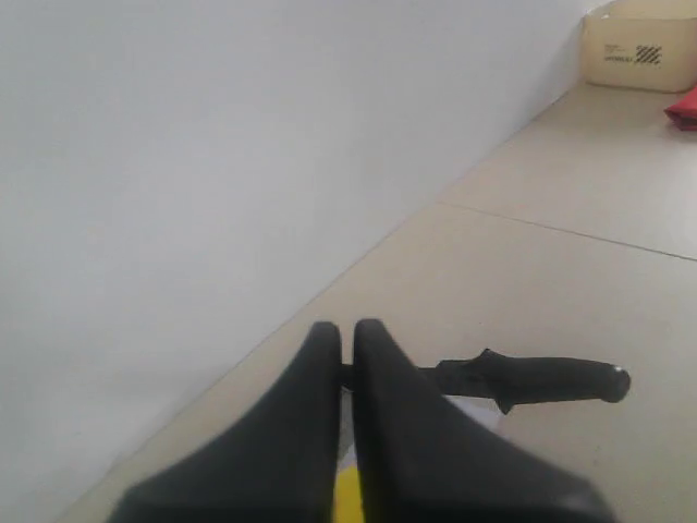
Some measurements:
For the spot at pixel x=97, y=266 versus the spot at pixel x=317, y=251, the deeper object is the spot at pixel x=317, y=251.
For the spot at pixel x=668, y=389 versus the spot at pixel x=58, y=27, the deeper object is the spot at pixel x=668, y=389.
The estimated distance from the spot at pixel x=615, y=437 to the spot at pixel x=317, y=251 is 40 cm.
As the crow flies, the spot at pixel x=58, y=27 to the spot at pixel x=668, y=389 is 64 cm.
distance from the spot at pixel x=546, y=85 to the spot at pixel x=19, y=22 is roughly 95 cm
